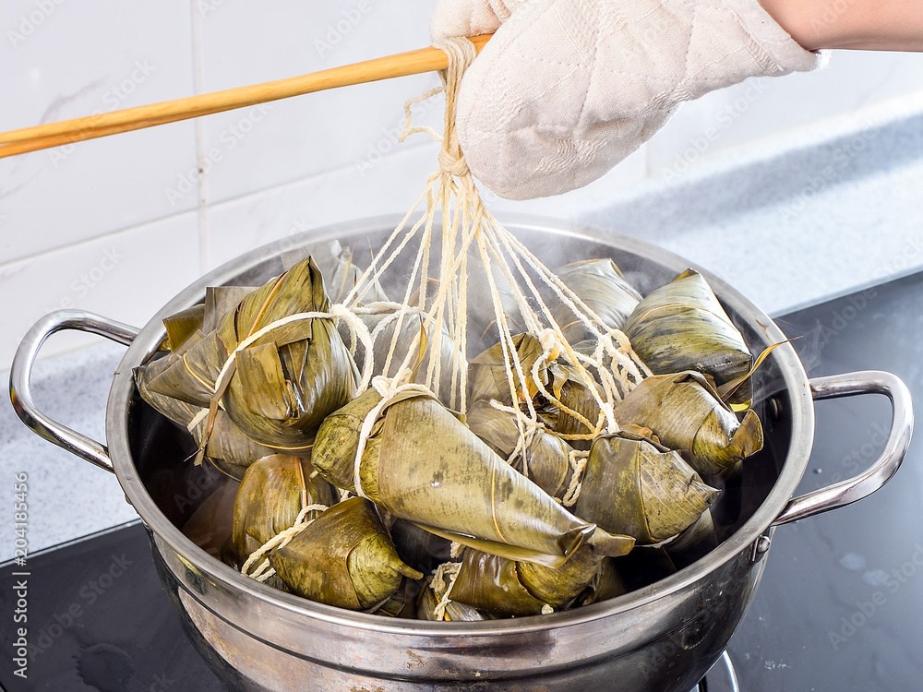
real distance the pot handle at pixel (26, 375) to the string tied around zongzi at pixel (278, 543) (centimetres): 14.9
